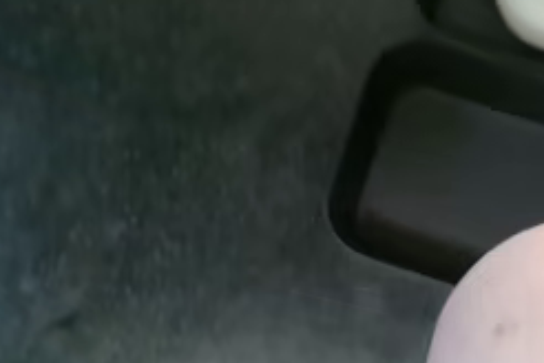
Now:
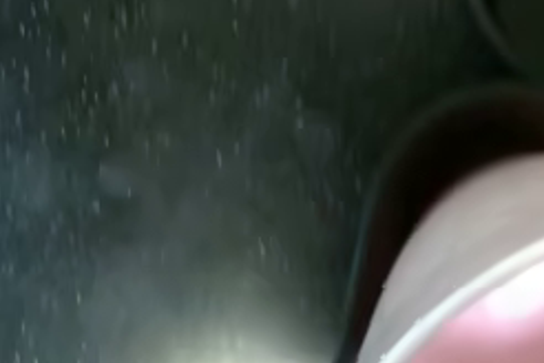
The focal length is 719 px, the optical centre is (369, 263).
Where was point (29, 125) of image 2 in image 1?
[201, 61]
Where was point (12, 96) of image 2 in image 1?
[195, 47]
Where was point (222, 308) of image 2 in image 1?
[281, 161]
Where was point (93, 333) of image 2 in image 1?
[214, 166]
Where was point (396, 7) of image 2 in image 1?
[385, 29]
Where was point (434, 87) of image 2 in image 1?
[398, 67]
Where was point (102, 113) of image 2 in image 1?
[238, 61]
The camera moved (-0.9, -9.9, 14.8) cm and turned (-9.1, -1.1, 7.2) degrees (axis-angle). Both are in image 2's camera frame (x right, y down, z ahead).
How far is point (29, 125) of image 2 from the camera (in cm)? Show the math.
Same point in image 1: (201, 61)
Lens distortion: small
Without the rotation = (201, 61) rotated by (9.1, 1.1, -7.2) degrees = (174, -44)
Disparity in y = -44 - 125 = -169 px
Pixels from centre = -44 - 263 = -307 px
Depth = (focal length * move down - pixels from centre * move ahead) / disparity = (719 * (-9.9) - (-307) * 14.8) / (-169) = (-7118.1 - (-4543.6)) / (-169) = -2574.5 / (-169) = 15.2 cm
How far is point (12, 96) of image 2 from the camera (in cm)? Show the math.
Same point in image 1: (195, 47)
Lens distortion: small
Without the rotation = (195, 47) rotated by (9.1, 1.1, -7.2) degrees = (165, -58)
Disparity in y = -58 - 96 = -154 px
Pixels from centre = -58 - 263 = -321 px
Depth = (focal length * move down - pixels from centre * move ahead) / disparity = (719 * (-9.9) - (-321) * 14.8) / (-154) = (-7118.1 - (-4750.8)) / (-154) = -2367.3 / (-154) = 15.4 cm
